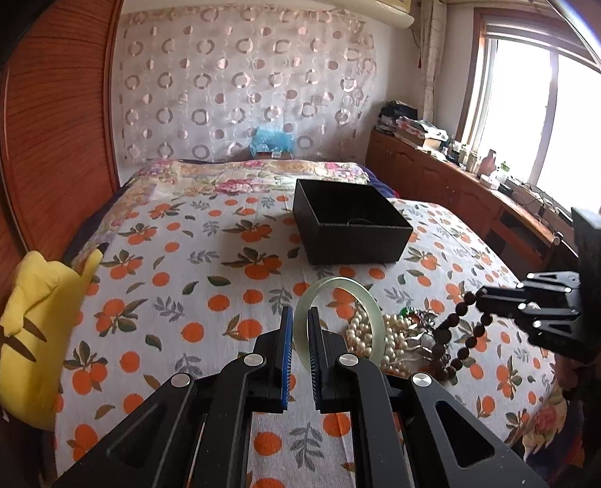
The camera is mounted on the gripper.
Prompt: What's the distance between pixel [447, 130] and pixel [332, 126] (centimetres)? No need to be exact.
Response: 108

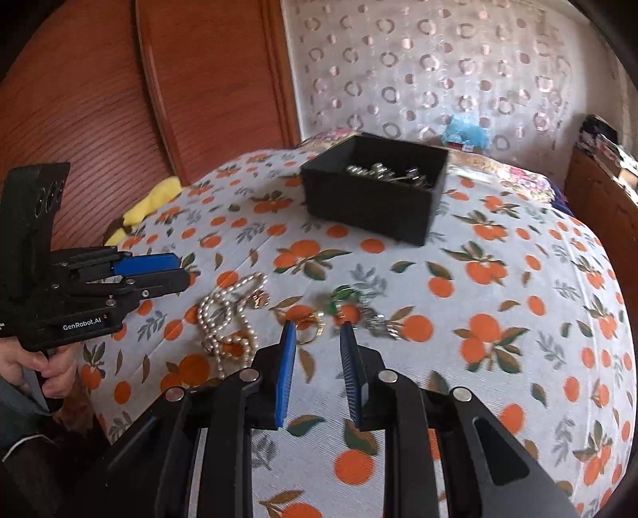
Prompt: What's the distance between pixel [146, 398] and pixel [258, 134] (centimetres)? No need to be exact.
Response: 124

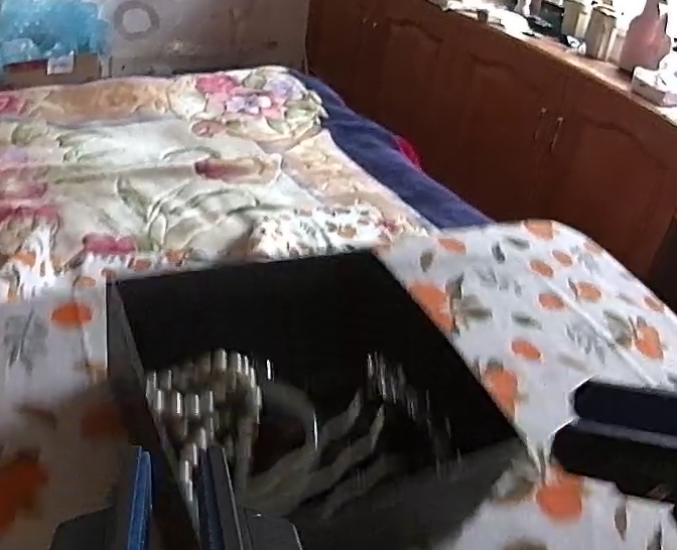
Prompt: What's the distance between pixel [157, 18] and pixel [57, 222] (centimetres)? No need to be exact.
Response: 131

